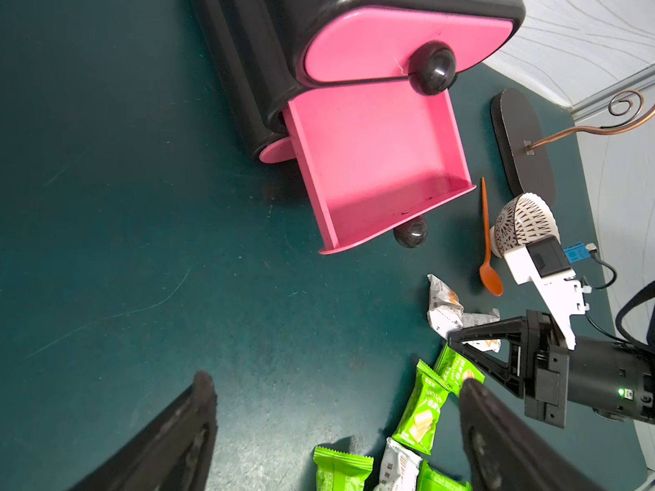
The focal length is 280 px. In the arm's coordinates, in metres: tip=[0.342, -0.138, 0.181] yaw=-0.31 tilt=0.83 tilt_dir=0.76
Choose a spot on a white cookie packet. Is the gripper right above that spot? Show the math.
White cookie packet: at (399, 469)
Where the gripper would land: (250, 343)
Gap right in the picture ≈ 0.143 m
Gap up in the picture ≈ -0.112 m
Picture right, in the arm's axes = (cos(yaw), sin(yaw)) = (cos(-0.31), sin(-0.31)) = (0.952, -0.305)
Picture up, in the arm's axes = (-sin(yaw), cos(yaw)) = (0.305, 0.952)
Move = gap right × picture right + gap up × picture up = 0.143 × (0.952, -0.305) + (-0.112) × (0.305, 0.952) = (0.102, -0.150) m
Target = tip + move = (0.342, -0.138) + (0.102, -0.150) = (0.444, -0.288) m
Length of the move = √(0.102² + (-0.150)²) = 0.181 m
Lined up (within 0.02 m)? 0.181 ≥ 0.02, so no
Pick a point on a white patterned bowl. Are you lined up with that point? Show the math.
White patterned bowl: at (525, 224)
Where the gripper would land: (250, 343)
Gap right in the picture ≈ 0.377 m
Gap up in the picture ≈ 0.143 m
Picture right, in the arm's axes = (cos(yaw), sin(yaw)) = (cos(-0.31), sin(-0.31)) = (0.952, -0.305)
Picture up, in the arm's axes = (-sin(yaw), cos(yaw)) = (0.305, 0.952)
Move = gap right × picture right + gap up × picture up = 0.377 × (0.952, -0.305) + 0.143 × (0.305, 0.952) = (0.403, 0.021) m
Target = tip + move = (0.342, -0.138) + (0.403, 0.021) = (0.745, -0.117) m
Length of the move = √(0.403² + 0.021²) = 0.404 m
Lined up (within 0.02 m)? 0.404 ≥ 0.02, so no
